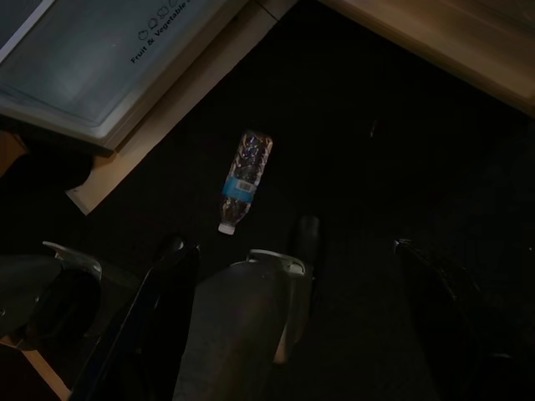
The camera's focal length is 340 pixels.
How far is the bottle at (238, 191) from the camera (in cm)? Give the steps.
Physical size ≈ 20.1 cm
Opposite edges: (224, 232), (259, 134)
Apparent size = √((259 − 224)² + (232 − 134)²) = 104 px
Distance from the camera = focal length × physical size / apparent size = 340 × 20.1 / 104 = 65.7 cm
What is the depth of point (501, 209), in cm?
59.5
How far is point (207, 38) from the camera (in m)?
0.67
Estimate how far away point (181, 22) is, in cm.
59.8
